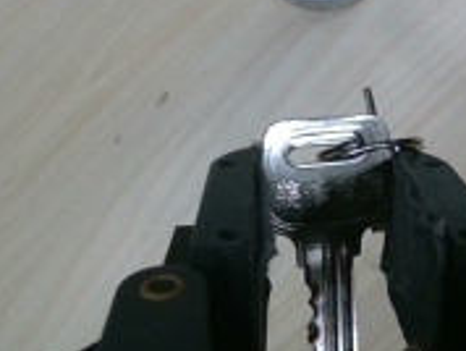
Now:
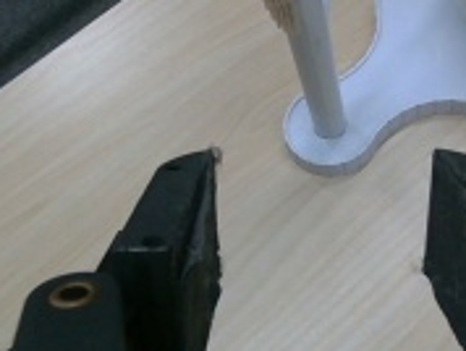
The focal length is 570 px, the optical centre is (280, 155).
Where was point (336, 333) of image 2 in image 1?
hidden
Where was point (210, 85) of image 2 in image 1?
out of view
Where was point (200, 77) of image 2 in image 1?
out of view
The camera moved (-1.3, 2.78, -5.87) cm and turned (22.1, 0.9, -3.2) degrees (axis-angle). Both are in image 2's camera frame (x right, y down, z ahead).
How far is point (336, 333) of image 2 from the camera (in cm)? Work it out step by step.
Same point in image 1: hidden, so can't triangulate
Estimated depth ~ 30.8 cm
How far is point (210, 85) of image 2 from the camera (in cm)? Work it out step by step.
Same point in image 1: out of view, so can't triangulate
Estimated depth ~ 39.8 cm
